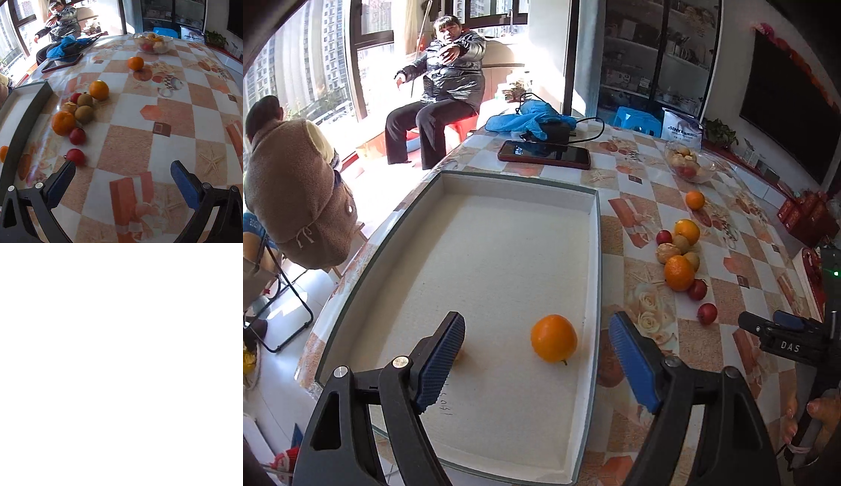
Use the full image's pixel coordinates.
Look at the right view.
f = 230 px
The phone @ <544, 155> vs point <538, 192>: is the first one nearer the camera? no
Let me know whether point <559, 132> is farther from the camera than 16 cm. yes
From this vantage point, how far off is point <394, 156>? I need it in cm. 124.4 cm
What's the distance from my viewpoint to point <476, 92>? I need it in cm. 114.0 cm
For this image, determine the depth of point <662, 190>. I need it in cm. 34.3 cm
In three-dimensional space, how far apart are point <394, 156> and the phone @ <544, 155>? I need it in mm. 1409 mm
